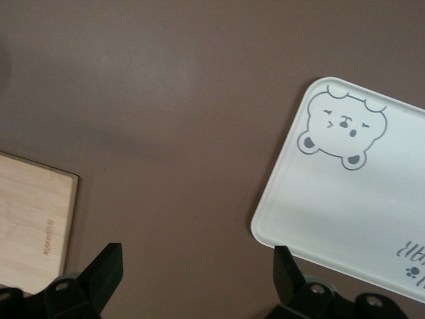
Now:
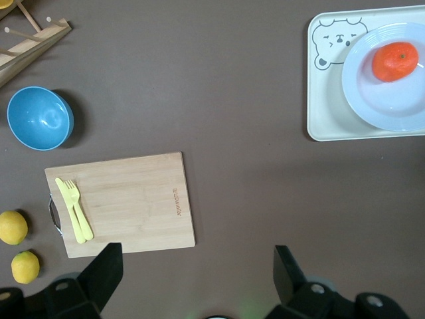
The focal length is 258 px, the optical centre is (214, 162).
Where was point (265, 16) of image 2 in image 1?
[257, 47]
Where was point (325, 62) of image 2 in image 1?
[311, 145]
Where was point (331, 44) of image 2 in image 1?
[330, 124]
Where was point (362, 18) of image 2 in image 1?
[386, 109]
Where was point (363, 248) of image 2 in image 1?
out of view
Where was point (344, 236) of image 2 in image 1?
out of view
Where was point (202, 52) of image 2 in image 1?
[151, 58]
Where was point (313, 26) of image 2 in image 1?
[315, 89]
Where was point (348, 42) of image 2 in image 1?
[354, 132]
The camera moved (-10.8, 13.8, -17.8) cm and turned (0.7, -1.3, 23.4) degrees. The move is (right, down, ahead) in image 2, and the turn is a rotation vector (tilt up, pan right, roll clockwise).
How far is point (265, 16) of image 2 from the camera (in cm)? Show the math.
Same point in image 1: (257, 47)
Lens distortion: small
Corrected for the turn = (257, 47) rotated by (-0.7, 1.3, -23.4) degrees = (214, 42)
Shift in x = 214 - 265 = -51 px
Pixels from centre = 214 - 214 = 0 px
Depth = (focal length × move right - pixels from centre × move ahead) / shift = (258 × (-10.8) - 0 × (-17.8)) / (-51) = (-2786.4 - 0) / (-51) = -2786.4 / (-51) = 54.6 cm
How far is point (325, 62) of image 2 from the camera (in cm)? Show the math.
Same point in image 1: (311, 145)
Lens distortion: small
Corrected for the turn = (311, 145) rotated by (-0.7, 1.3, -23.4) degrees = (303, 109)
Shift in y = 109 - 62 = 47 px
Pixels from centre = 109 - 162 = -53 px
Depth = (focal length × move down - pixels from centre × move ahead) / shift = (258 × 13.8 - (-53) × (-17.8)) / 47 = (3560.4 - 943.4) / 47 = 2617 / 47 = 55.7 cm
